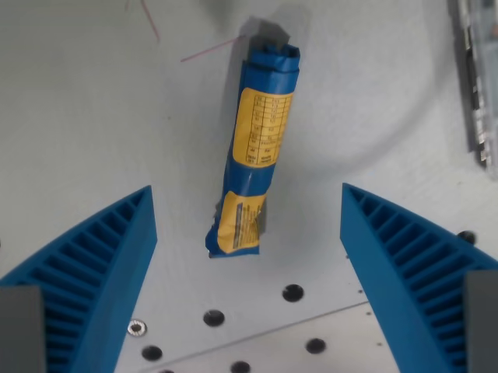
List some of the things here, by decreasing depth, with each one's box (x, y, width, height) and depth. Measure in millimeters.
1. small metal washer: [128, 319, 19, 18]; 400 mm
2. blue rolled wrapper: [205, 44, 95, 213]; 275 mm

